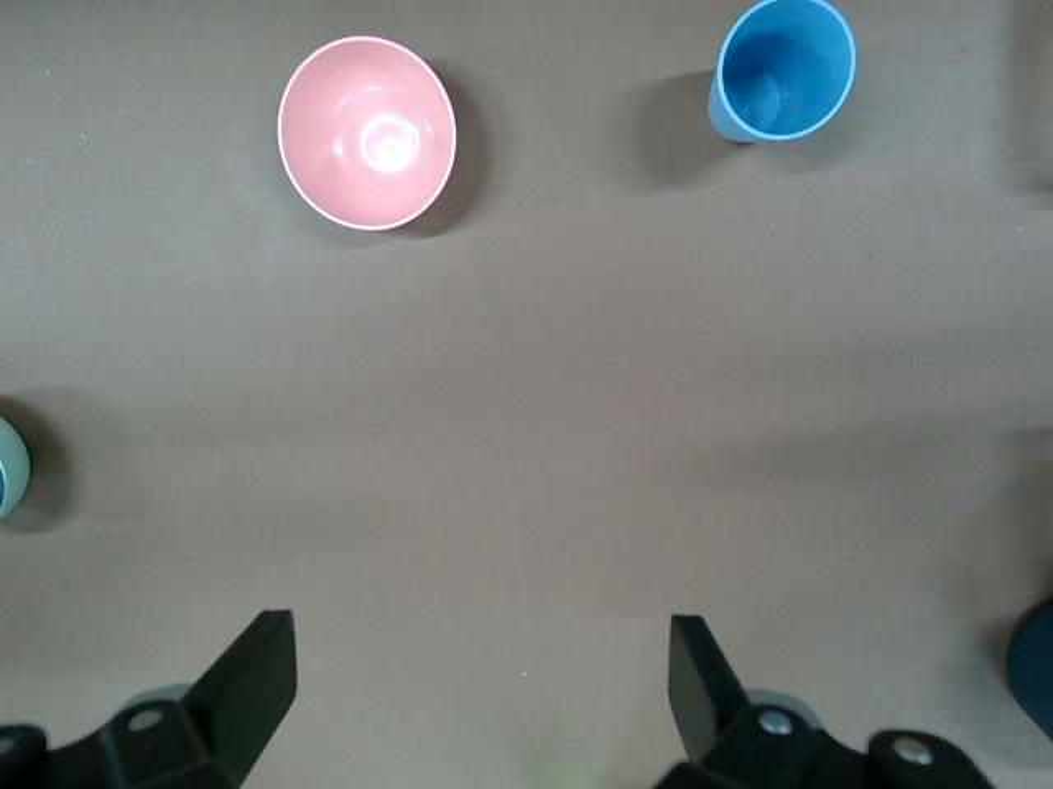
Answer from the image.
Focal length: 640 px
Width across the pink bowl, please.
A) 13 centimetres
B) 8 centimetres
A
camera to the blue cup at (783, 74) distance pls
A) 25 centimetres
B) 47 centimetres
B
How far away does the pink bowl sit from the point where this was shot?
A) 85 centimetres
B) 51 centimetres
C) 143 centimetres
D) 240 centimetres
B
